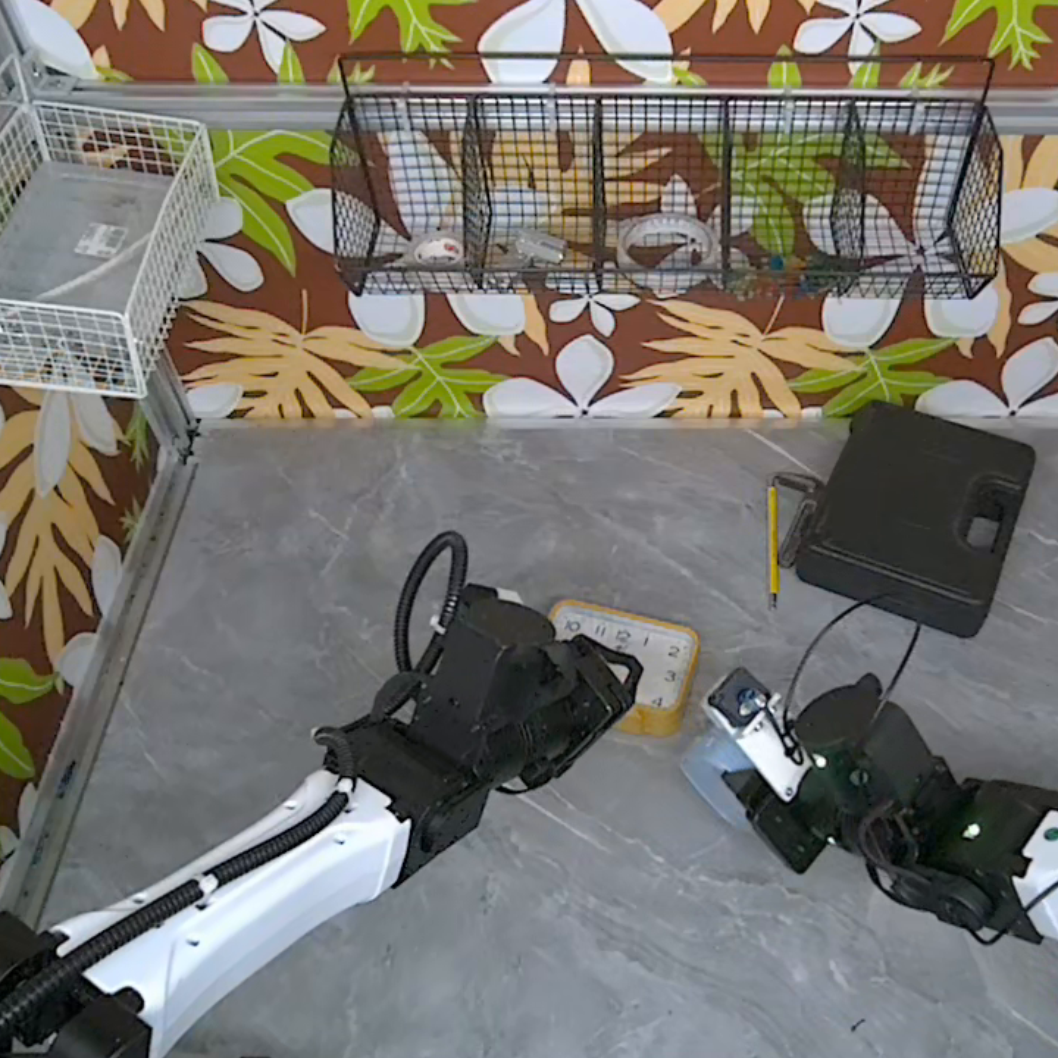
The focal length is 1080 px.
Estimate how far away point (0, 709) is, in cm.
92.9
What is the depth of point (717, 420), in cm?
126.6
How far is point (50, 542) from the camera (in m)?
1.012
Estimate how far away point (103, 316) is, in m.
0.767
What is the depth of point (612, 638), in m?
1.016
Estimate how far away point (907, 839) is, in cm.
64.7
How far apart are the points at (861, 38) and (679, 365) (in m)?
0.405
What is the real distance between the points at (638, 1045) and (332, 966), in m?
0.250
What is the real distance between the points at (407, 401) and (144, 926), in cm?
86.2
